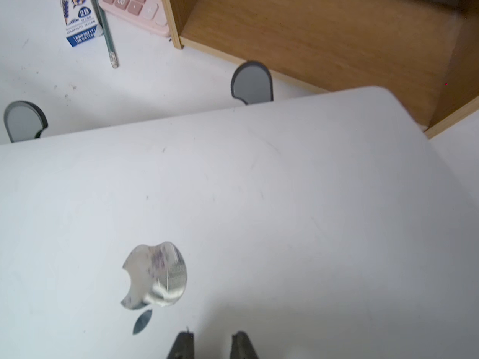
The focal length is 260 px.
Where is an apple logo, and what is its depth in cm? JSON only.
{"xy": [155, 275], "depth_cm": 12.3}
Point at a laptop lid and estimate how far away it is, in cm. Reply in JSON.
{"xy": [233, 194], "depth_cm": 13.7}
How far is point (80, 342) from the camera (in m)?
0.114
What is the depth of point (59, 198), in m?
0.156
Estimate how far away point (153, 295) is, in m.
0.119
